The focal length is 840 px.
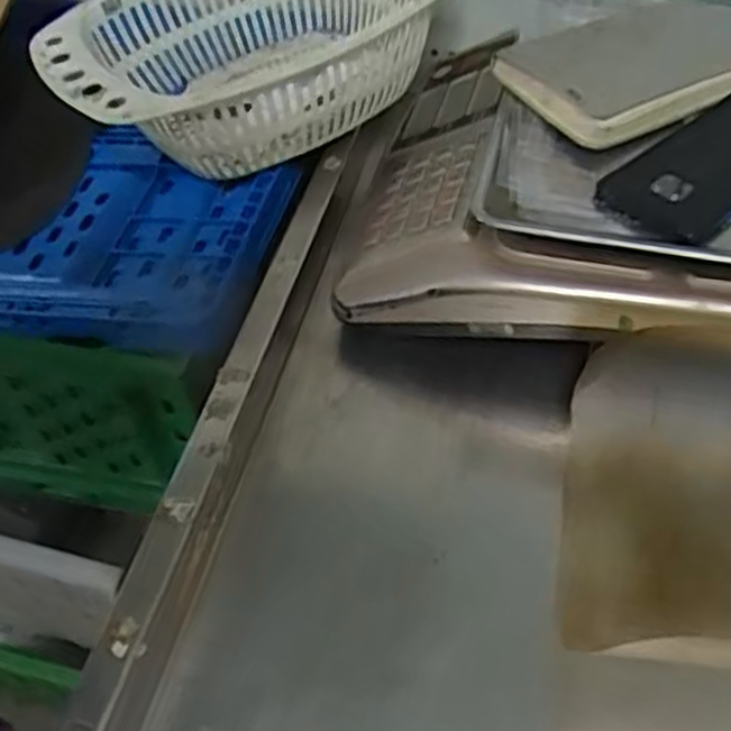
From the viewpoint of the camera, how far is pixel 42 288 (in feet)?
1.92

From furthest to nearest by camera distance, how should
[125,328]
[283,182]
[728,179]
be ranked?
[283,182]
[125,328]
[728,179]

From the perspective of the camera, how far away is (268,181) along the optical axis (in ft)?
2.02

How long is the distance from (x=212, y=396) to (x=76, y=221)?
0.658 feet

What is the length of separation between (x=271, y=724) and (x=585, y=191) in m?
0.34

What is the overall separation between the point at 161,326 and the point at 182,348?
0.02 meters

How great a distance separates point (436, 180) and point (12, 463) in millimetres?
419

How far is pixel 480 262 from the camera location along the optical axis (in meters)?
0.51

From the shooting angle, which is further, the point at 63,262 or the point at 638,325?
the point at 63,262

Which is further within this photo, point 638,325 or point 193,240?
point 193,240

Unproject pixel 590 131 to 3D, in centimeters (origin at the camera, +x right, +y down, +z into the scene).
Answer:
(13.9, -14.4, 51.3)

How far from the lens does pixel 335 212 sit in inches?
29.25

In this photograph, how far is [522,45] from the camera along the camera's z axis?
0.58 m

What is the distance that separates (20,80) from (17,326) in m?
0.28

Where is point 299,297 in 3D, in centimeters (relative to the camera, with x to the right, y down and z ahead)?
(-6.0, -6.3, 77.3)

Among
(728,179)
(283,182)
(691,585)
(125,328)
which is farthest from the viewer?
(283,182)

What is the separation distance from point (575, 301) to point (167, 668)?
11.86 inches

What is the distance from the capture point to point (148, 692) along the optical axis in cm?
41.9

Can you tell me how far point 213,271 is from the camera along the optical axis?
22.53 inches

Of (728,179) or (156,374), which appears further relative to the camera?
(156,374)

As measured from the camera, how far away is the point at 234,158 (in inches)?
23.44

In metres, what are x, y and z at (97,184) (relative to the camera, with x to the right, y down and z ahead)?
(-0.201, -0.136, 0.639)

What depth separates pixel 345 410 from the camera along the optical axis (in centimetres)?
53.5
